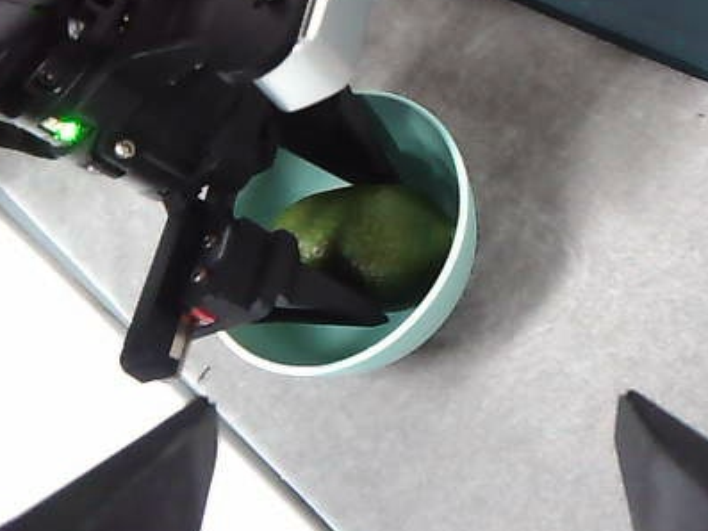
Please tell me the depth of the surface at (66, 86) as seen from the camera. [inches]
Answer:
8.7in
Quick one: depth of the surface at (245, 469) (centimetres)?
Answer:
36.1cm
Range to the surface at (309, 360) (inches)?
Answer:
12.3in
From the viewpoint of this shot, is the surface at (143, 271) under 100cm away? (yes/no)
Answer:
yes
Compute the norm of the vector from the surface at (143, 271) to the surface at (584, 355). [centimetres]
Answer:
22.9cm
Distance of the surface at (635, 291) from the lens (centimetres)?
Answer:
31.0cm
